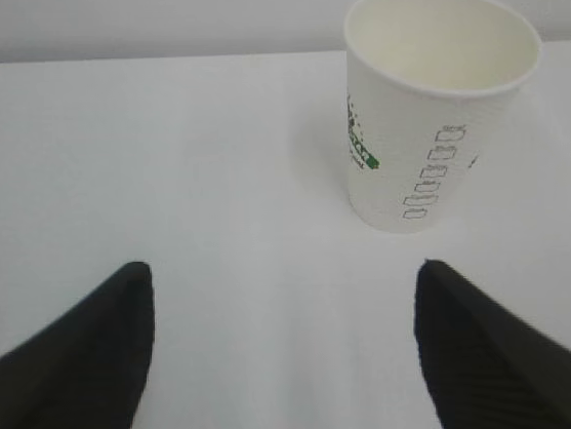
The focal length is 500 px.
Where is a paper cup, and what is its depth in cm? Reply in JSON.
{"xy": [442, 56], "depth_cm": 27.3}
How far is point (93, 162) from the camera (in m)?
0.33
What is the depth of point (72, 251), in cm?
28.3
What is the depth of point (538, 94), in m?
0.38
